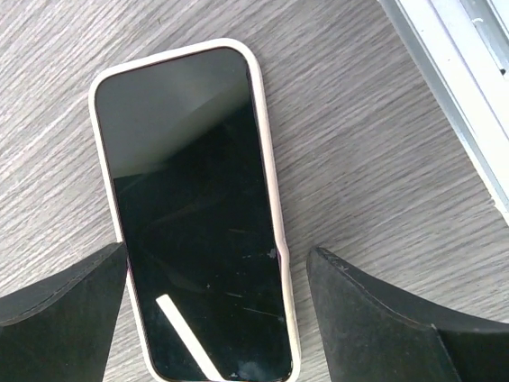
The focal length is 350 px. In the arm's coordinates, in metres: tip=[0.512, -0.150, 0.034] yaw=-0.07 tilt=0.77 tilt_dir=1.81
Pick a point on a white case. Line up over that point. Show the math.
White case: at (195, 213)
Where the gripper would land: (218, 251)
Error right in the picture ≈ -0.010 m
Error up in the picture ≈ 0.016 m
Picture right, in the arm's axes = (cos(yaw), sin(yaw)) = (cos(-0.07), sin(-0.07)) = (0.998, -0.070)
Picture up, in the arm's axes = (-sin(yaw), cos(yaw)) = (0.070, 0.998)
Move = error right × picture right + error up × picture up = -0.010 × (0.998, -0.070) + 0.016 × (0.070, 0.998) = (-0.009, 0.017) m
Target = tip + move = (0.512, -0.150) + (-0.009, 0.017) = (0.503, -0.133) m
Distance to move = √((-0.009)² + 0.017²) = 0.019 m
Lined up before moving (within 0.02 m)? 0.019 < 0.02, so yes
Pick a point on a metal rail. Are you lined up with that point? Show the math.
Metal rail: at (455, 77)
Where the gripper would land: (218, 251)
Error right in the picture ≈ 0.087 m
Error up in the picture ≈ 0.070 m
Picture right, in the arm's axes = (cos(yaw), sin(yaw)) = (cos(-0.07), sin(-0.07)) = (0.998, -0.070)
Picture up, in the arm's axes = (-sin(yaw), cos(yaw)) = (0.070, 0.998)
Move = error right × picture right + error up × picture up = 0.087 × (0.998, -0.070) + 0.070 × (0.070, 0.998) = (0.092, 0.064) m
Target = tip + move = (0.512, -0.150) + (0.092, 0.064) = (0.604, -0.086) m
Distance to move = √(0.092² + 0.064²) = 0.112 m
Lined up (within 0.02 m)? 0.112 ≥ 0.02, so no
